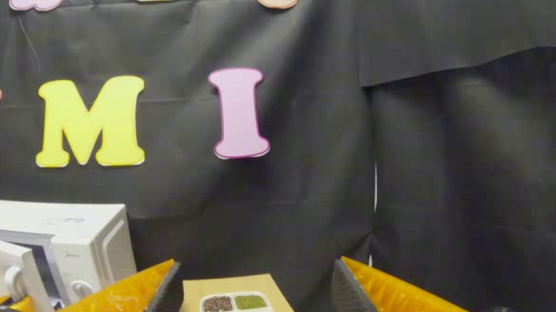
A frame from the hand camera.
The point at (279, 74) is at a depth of 94.8 centimeters.
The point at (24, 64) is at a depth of 68.5 centimeters.
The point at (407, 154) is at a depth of 90.1 centimeters.
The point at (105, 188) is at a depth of 79.2 centimeters.
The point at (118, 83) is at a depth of 81.1 centimeters.
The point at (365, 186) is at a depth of 104.7 centimeters.
